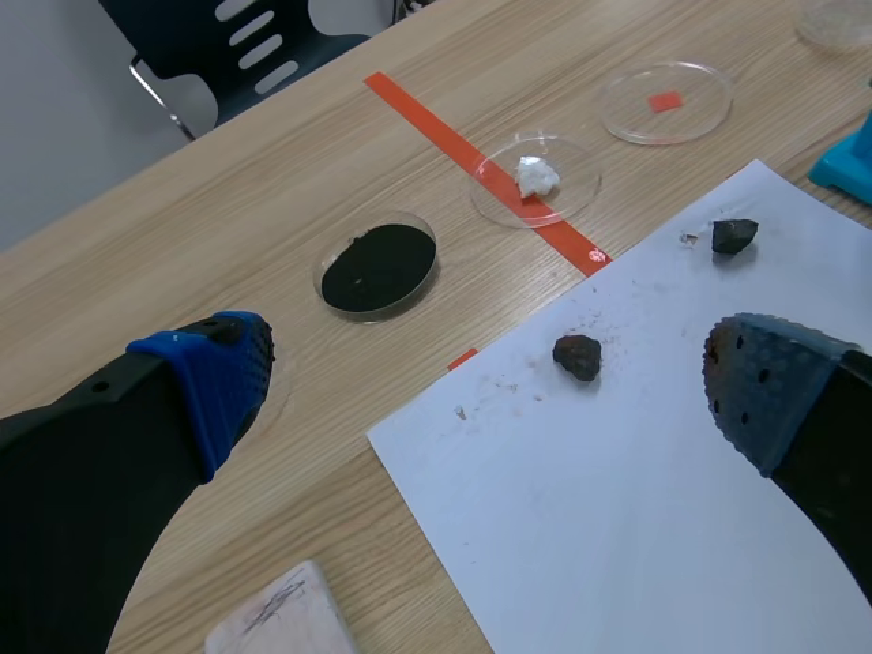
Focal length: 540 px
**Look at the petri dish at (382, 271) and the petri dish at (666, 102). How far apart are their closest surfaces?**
15.2 centimetres.

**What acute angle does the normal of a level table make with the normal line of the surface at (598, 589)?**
0 degrees.

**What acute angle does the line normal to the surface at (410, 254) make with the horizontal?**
87 degrees.

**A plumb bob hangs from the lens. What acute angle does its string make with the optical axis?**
36 degrees.

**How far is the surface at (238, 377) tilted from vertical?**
7 degrees.

